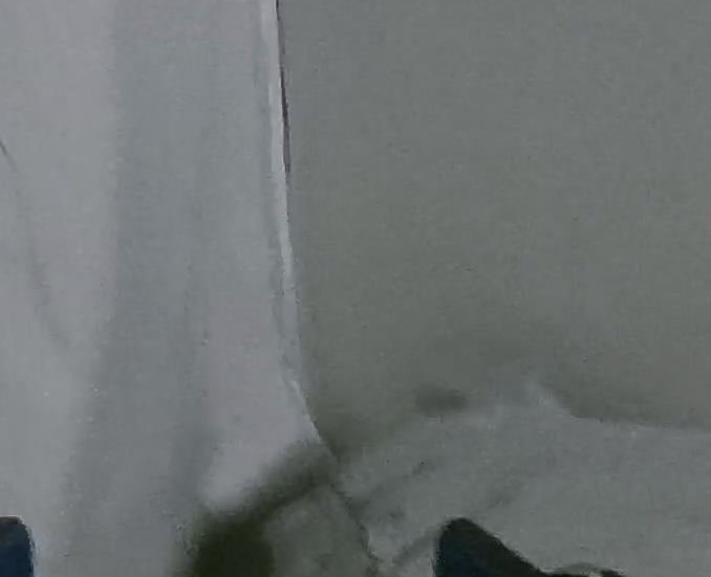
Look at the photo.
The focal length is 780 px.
Please determine how far apart pixel x=691, y=89 and pixel x=693, y=349 are. Report lengths in cm.

14.2

Quick check: how far is pixel x=440, y=254 from pixel x=675, y=36 (cm)?

17.8

What's the range from the camera to pixel x=691, y=89 (cm)?

37.1

How far off is pixel x=611, y=336 from whoever took this picture (cm)?

42.1

How far from pixel x=466, y=21 is pixel x=542, y=312 (cm)?

16.2

what depth is pixel x=675, y=36 at
Report lengths in cm.

36.6

